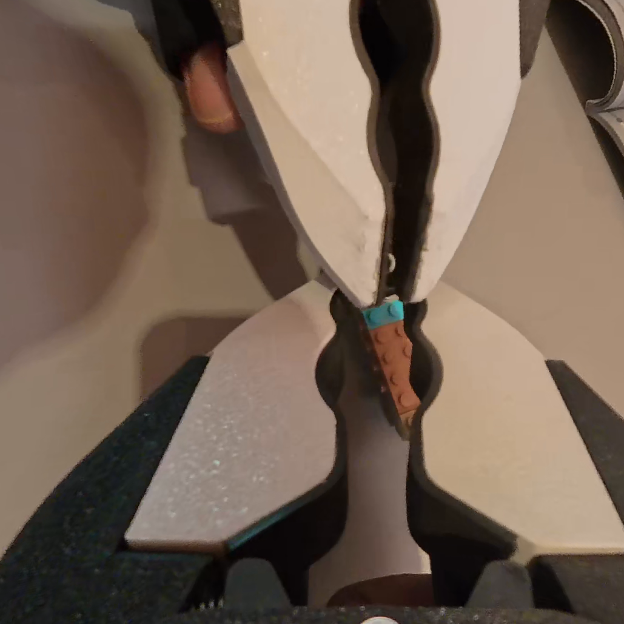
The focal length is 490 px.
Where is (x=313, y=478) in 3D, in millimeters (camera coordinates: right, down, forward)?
(1, 24, 72)

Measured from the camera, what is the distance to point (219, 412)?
8.5 cm

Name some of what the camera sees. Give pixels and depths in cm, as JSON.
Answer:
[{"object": "grey table", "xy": [5, 234], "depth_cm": 20.2}]

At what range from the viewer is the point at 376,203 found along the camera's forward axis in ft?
0.312

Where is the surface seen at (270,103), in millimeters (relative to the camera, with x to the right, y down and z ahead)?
(-7, -39, 93)

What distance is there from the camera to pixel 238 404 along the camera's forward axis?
87mm

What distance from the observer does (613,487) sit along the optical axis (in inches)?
2.58

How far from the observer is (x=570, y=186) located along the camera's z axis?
219 mm

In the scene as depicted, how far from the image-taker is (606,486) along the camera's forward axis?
66 mm

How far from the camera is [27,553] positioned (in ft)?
0.220

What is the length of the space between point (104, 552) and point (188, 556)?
0.41 inches

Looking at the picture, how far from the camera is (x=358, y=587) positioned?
170 millimetres

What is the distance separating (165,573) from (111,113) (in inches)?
8.04
